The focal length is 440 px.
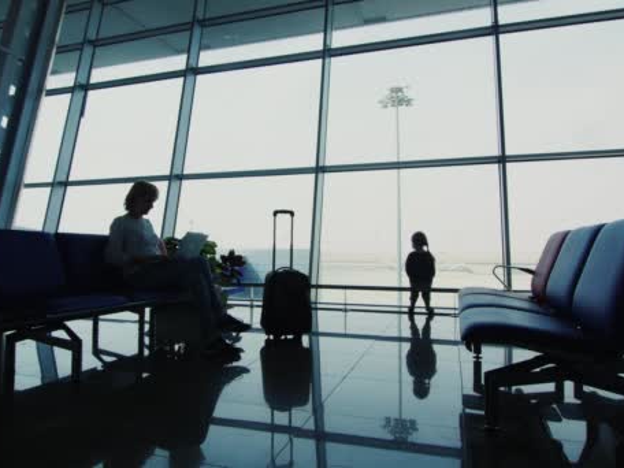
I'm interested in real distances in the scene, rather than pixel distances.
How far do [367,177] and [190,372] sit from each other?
3328mm

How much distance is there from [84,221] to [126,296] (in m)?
3.66

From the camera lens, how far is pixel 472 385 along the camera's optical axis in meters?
2.18

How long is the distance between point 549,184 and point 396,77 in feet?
7.06

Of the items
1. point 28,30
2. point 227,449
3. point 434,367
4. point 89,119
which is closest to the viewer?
point 227,449

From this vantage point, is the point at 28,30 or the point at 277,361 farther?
the point at 28,30

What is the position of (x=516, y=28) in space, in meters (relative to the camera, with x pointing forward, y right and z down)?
(4.97, 2.24, -2.26)

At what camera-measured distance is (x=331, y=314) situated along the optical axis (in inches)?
195

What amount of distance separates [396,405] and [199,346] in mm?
1508

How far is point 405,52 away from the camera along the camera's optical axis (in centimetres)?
542

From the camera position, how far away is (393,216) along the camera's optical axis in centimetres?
511

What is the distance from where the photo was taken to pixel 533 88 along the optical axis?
4.90 m

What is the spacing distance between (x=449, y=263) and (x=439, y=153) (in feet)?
4.02

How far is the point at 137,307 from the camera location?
2523mm

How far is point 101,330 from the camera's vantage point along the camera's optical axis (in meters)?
3.65

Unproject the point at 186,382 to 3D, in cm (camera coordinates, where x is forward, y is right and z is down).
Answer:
(214, -62, 74)

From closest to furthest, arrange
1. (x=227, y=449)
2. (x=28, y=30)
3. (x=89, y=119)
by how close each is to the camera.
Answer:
1. (x=227, y=449)
2. (x=28, y=30)
3. (x=89, y=119)

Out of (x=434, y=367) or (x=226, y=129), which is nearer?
(x=434, y=367)

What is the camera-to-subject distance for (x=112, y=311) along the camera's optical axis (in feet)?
7.68

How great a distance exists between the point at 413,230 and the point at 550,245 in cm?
223

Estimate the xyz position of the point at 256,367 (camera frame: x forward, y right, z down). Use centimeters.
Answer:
(249, -32, 76)

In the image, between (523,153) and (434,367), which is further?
(523,153)

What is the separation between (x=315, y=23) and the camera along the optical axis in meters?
5.93
